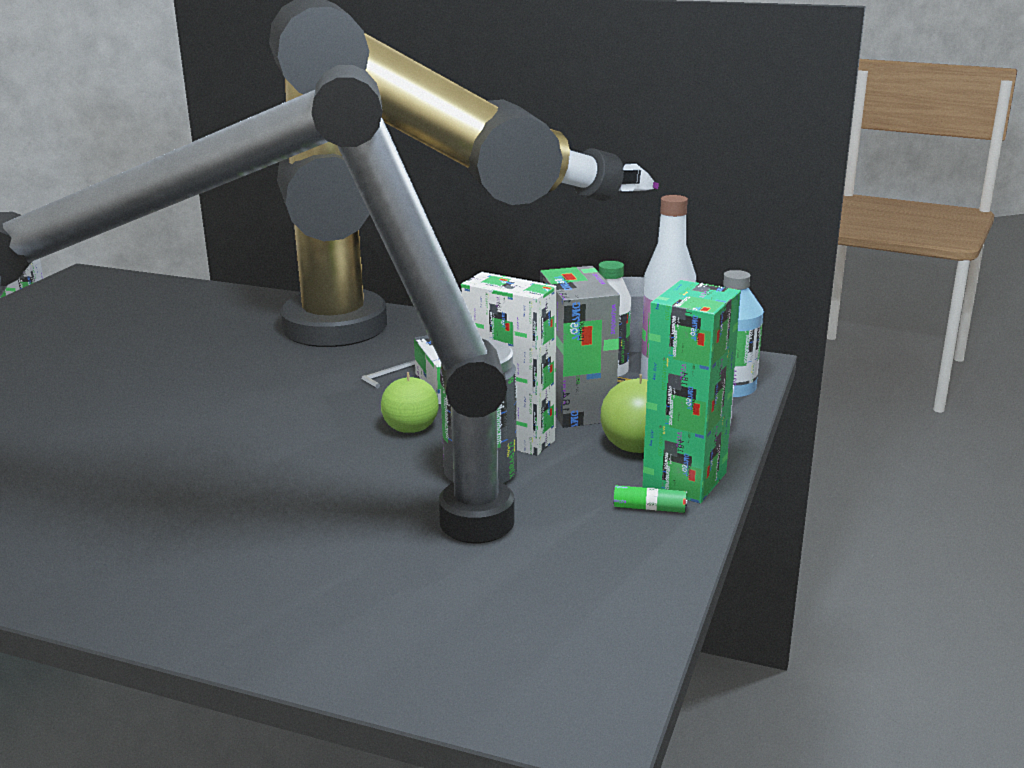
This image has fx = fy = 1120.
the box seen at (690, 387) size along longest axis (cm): 21
